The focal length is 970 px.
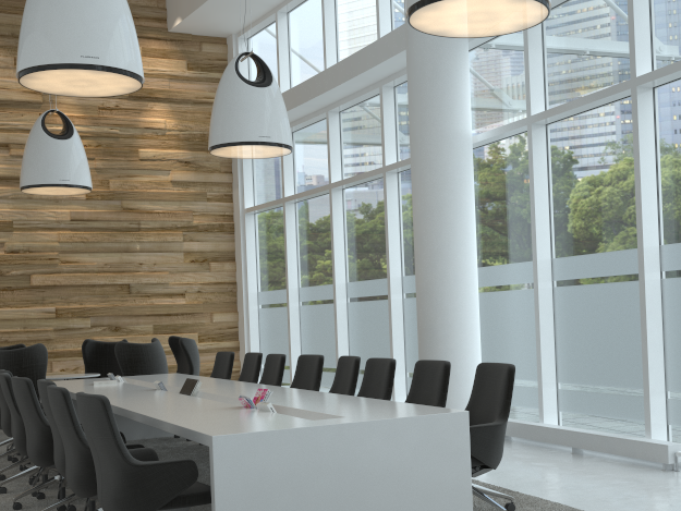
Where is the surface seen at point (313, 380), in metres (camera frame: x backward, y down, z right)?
(-8.86, 1.15, -0.25)

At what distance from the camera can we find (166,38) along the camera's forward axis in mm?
16521

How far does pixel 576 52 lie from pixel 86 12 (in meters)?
4.44

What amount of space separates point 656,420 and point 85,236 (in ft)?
34.5

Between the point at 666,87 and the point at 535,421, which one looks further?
the point at 535,421

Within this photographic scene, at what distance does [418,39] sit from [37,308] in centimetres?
829

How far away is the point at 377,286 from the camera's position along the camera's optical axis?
12.9 metres

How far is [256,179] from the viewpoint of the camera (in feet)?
53.9

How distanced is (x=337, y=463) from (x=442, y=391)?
1697mm

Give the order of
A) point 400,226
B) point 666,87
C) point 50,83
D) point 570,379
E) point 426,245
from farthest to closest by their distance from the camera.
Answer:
1. point 400,226
2. point 426,245
3. point 570,379
4. point 666,87
5. point 50,83

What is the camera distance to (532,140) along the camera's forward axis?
9.39 m

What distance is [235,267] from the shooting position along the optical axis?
54.6 feet

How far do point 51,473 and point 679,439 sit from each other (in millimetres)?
5500

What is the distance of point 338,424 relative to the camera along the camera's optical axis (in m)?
5.12

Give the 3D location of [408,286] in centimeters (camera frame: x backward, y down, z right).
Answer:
(-1211, 38, 85)

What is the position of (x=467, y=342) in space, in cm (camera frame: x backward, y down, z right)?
(-977, 89, 130)

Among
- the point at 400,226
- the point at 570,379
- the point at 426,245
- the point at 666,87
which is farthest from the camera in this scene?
the point at 400,226

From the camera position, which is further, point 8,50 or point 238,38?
point 238,38

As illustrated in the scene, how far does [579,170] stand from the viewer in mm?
8957

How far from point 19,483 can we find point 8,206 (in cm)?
790

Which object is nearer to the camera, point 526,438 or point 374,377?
point 374,377

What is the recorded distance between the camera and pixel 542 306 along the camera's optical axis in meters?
9.30

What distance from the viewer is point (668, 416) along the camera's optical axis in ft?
25.6
